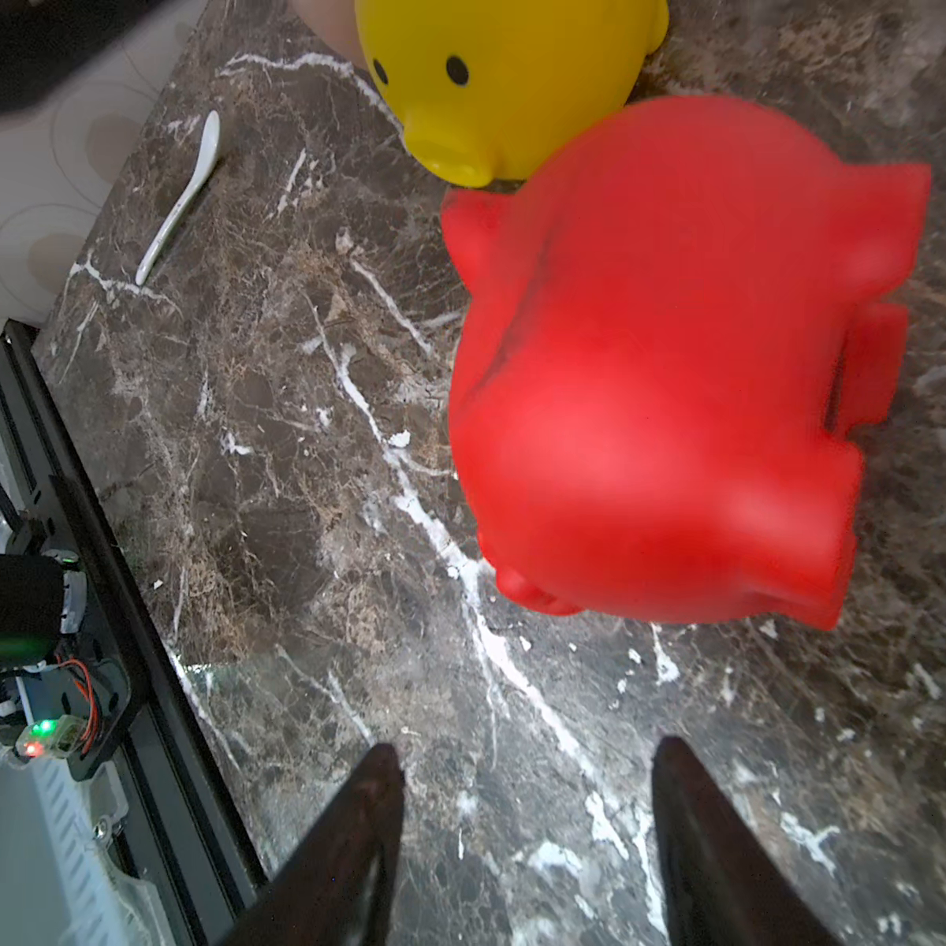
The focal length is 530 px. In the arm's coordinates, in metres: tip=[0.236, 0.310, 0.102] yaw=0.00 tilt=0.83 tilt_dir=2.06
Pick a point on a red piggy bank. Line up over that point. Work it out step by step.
Red piggy bank: at (682, 343)
Going straight down, the gripper lands at: (655, 702)
Gap right in the image: about 0.034 m
Gap up in the image: about 0.067 m
Image right, in the arm's axes = (cos(yaw), sin(yaw)) = (cos(0.00), sin(0.00)) = (1.000, 0.000)
Image up, in the arm's axes = (-sin(yaw), cos(yaw)) = (0.000, 1.000)
Move = gap right * image right + gap up * image up = 0.034 * (1.000, 0.000) + 0.067 * (0.000, 1.000) = (0.034, 0.067) m
Target = tip + move = (0.236, 0.310) + (0.034, 0.067) = (0.270, 0.377) m
Distance to move = sqrt(0.034^2 + 0.067^2) = 0.075 m
Lined up before the move (within 0.02 m)? 0.075 >= 0.02, so no
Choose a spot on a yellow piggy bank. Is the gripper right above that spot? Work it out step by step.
Yellow piggy bank: at (498, 76)
Going straight down, the gripper lands at: (655, 702)
Gap right in the image: about -0.020 m
Gap up in the image: about 0.175 m
Image right, in the arm's axes = (cos(yaw), sin(yaw)) = (cos(0.00), sin(0.00)) = (1.000, 0.000)
Image up, in the arm's axes = (-sin(yaw), cos(yaw)) = (0.000, 1.000)
Move = gap right * image right + gap up * image up = -0.020 * (1.000, 0.000) + 0.175 * (0.000, 1.000) = (-0.020, 0.175) m
Target = tip + move = (0.236, 0.310) + (-0.020, 0.175) = (0.216, 0.485) m
Distance to move = sqrt((-0.020)^2 + 0.175^2) = 0.176 m
Lined up (within 0.02 m)? 0.176 >= 0.02, so no
